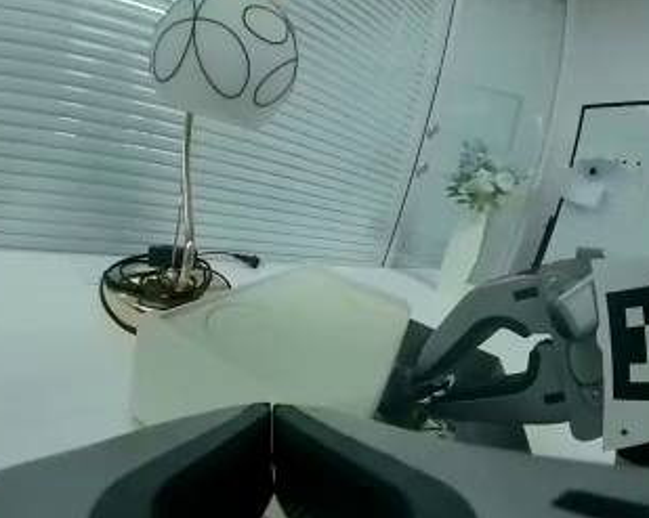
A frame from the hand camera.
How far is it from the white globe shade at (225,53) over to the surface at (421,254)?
I get 34.1 in.
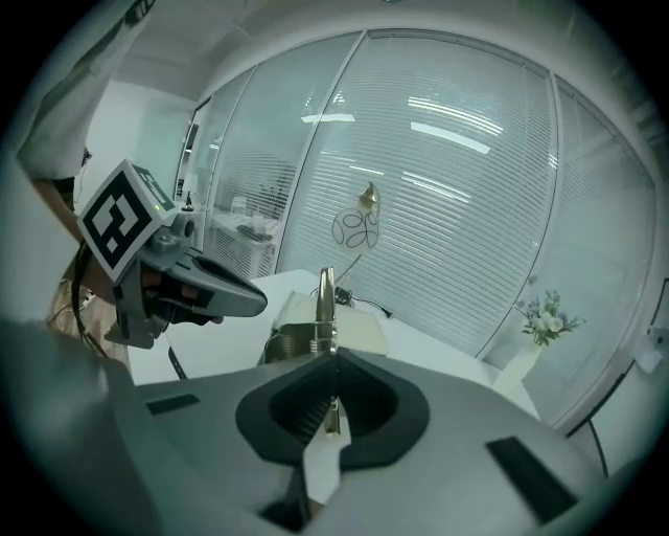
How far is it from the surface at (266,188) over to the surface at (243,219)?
I get 12.2 in.
